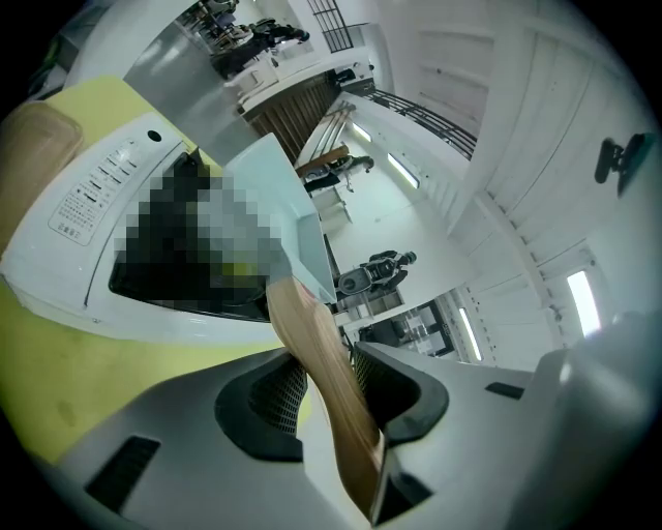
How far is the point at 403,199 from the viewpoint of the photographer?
3.15m

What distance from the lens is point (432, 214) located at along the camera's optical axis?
283.6cm

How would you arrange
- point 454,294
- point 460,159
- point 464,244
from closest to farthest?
point 460,159 → point 464,244 → point 454,294

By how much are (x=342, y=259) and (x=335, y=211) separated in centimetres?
114.3

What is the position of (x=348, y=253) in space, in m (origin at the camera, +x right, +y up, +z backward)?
(0.382, 0.285, -3.232)

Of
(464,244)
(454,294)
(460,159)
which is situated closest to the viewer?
(460,159)

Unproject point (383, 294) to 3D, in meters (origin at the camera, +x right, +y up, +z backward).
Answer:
(0.942, -0.490, -2.652)

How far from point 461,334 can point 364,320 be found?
10.944 ft

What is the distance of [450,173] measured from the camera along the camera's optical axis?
5.749 feet

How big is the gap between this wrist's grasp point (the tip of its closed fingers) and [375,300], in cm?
275.8

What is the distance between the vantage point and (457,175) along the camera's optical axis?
1.64m

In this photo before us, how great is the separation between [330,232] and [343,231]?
0.31 metres

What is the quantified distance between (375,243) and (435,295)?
150.7 centimetres

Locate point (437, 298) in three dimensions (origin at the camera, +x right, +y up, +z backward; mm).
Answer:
(3271, -974, -4183)

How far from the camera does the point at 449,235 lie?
8.277ft

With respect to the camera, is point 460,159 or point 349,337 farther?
point 349,337

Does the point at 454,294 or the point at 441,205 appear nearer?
the point at 441,205

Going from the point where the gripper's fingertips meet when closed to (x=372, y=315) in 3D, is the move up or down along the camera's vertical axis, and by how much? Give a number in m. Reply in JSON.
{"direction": "down", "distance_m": 0.752}

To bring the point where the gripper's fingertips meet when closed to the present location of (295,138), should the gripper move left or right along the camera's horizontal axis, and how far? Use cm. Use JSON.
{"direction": "left", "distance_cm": 70.6}

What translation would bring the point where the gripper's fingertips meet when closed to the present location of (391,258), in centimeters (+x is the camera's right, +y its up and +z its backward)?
(86.8, 17.4, -202.1)

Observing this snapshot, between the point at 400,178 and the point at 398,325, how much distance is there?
3327mm

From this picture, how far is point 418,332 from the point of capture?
434.7 cm

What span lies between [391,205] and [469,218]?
1622 mm

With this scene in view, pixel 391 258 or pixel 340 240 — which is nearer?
pixel 391 258

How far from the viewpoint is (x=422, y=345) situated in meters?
4.19

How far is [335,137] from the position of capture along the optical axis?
2.90 meters

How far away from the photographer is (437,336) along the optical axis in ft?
13.42
